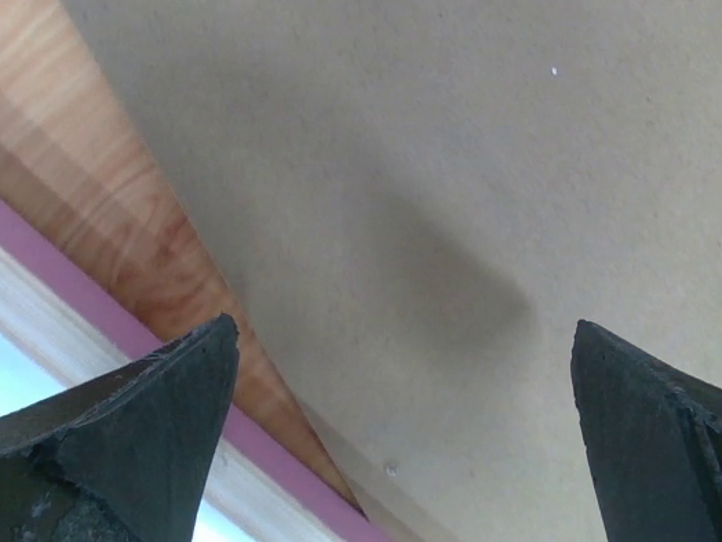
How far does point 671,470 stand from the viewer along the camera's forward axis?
9.2 cm

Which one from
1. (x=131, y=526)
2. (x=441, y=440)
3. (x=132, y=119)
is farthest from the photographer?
(x=441, y=440)

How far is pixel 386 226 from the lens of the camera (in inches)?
6.28

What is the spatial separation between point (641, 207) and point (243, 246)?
0.11 m

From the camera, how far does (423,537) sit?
178mm

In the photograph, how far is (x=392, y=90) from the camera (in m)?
0.15

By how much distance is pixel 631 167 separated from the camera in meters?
0.16

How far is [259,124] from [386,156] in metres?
0.03

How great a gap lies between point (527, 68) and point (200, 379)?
11.2 cm

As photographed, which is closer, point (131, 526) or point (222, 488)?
point (131, 526)

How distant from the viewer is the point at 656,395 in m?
0.10

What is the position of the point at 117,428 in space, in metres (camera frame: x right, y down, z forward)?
(-0.036, 0.023, 0.091)

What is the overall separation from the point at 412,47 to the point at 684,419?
109mm

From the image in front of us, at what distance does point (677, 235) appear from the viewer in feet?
0.54

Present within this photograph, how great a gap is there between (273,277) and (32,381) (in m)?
0.07

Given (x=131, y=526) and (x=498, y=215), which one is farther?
(x=498, y=215)

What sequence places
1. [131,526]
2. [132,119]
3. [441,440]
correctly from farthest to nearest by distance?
[441,440], [132,119], [131,526]

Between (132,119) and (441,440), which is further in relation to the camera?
(441,440)

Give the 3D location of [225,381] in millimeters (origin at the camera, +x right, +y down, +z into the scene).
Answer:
(-32, 26, 145)

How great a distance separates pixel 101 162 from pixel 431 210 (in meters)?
0.09

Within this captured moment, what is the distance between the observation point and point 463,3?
150mm

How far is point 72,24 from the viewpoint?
0.15 metres

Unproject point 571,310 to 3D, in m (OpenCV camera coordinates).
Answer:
(0.061, 0.012, 0.168)
